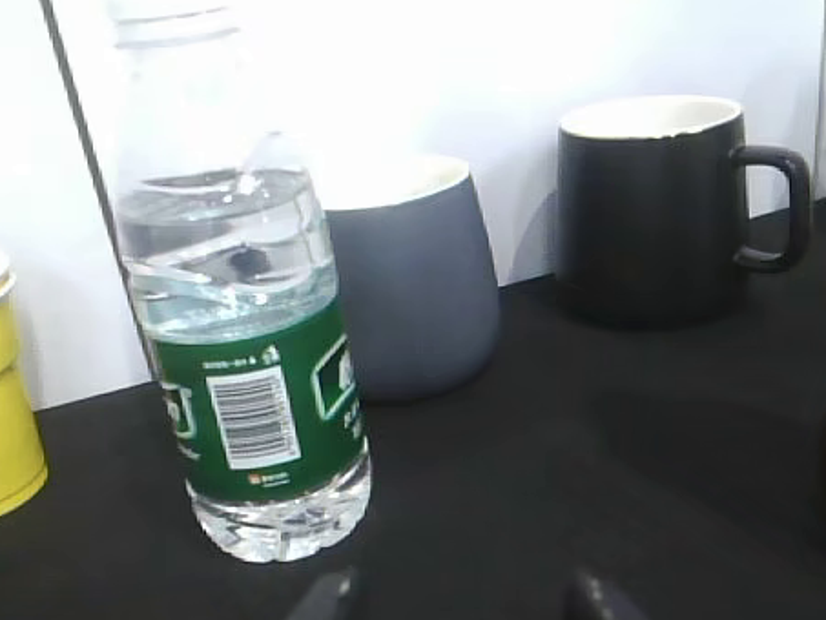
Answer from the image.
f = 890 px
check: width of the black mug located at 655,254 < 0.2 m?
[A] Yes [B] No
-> [A] Yes
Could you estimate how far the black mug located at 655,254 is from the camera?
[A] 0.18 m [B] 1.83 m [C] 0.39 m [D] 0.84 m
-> [C] 0.39 m
